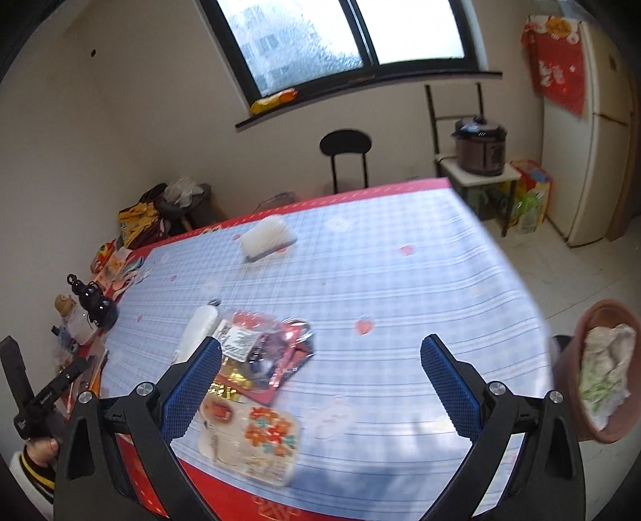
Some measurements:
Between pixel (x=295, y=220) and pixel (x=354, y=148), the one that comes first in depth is pixel (x=295, y=220).
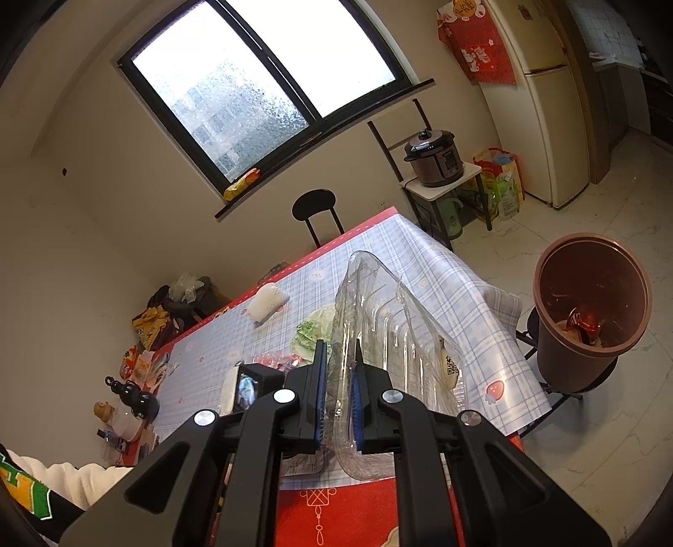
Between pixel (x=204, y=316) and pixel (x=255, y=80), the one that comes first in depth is pixel (x=255, y=80).
